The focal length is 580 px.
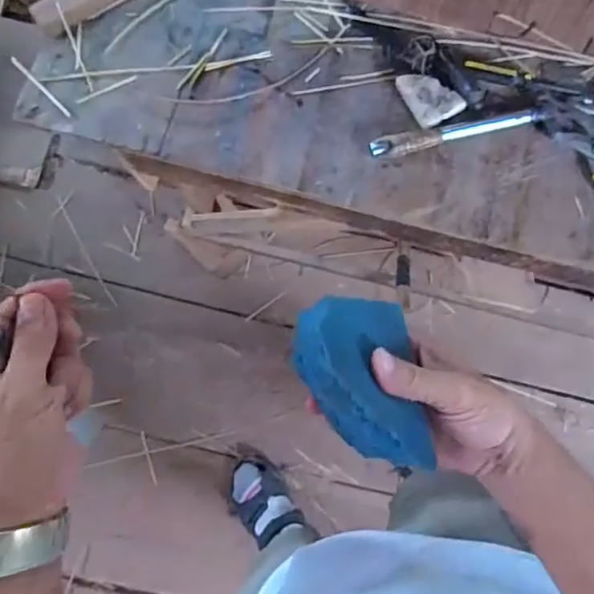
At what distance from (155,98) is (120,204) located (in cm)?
75.0

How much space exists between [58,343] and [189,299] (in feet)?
3.073

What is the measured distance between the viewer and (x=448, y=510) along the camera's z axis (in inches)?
27.86

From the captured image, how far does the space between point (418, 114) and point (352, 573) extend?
1.573 ft

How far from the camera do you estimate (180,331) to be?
1.338 metres

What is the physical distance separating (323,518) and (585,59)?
3.325ft

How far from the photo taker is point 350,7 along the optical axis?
2.239 ft

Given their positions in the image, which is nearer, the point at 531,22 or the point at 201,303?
the point at 531,22

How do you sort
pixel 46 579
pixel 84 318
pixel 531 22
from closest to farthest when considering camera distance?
pixel 46 579 → pixel 531 22 → pixel 84 318

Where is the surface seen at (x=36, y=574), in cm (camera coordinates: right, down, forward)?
(-14.8, 15.8, 36.8)

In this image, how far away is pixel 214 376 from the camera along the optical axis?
1.342 metres

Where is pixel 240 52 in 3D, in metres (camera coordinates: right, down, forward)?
(-0.067, -0.293, 0.679)

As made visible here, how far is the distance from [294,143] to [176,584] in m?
1.031

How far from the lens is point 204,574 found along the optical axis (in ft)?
4.266

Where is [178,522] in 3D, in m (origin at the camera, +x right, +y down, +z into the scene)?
(-0.245, 0.473, 1.313)

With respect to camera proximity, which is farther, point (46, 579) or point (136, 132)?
point (136, 132)

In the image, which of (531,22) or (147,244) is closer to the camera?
(531,22)

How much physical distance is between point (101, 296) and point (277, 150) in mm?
771

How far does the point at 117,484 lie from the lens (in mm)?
1304

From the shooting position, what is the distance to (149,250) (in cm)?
135.3

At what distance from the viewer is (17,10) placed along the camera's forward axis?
56.03 inches

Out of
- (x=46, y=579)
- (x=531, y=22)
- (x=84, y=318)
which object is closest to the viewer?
(x=46, y=579)

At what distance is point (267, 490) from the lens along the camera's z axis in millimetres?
1272
